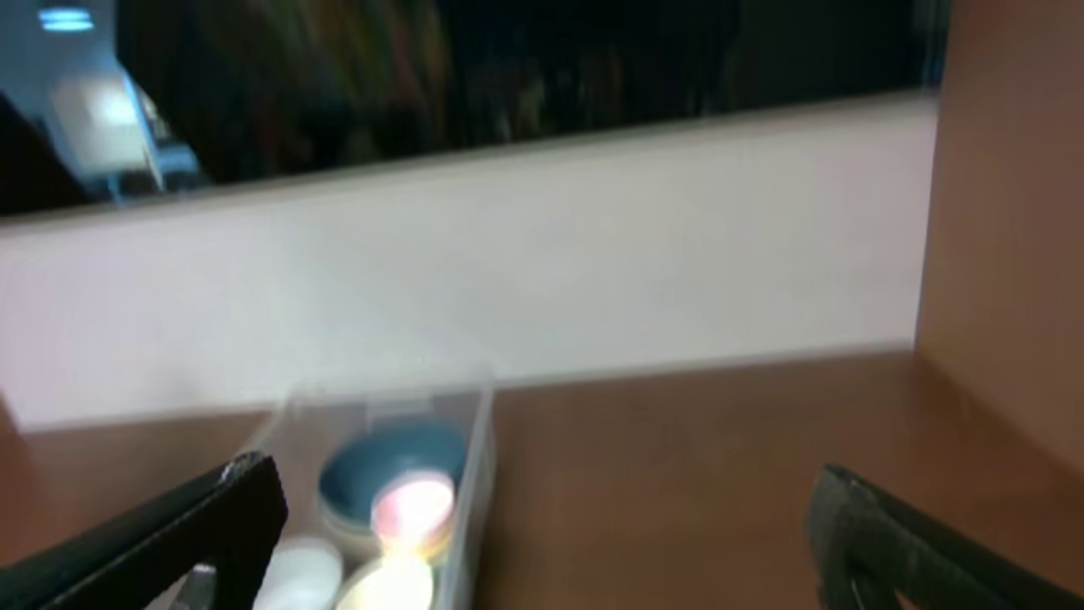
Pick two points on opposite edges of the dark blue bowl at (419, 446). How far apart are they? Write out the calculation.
Physical size: about 16.6 cm
Edge pixels: (324, 501), (460, 435)
Size in the image = sqrt((460 - 324)^2 + (501 - 435)^2) = 151 px
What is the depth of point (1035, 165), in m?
0.61
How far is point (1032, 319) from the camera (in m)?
0.64
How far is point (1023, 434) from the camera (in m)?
0.66
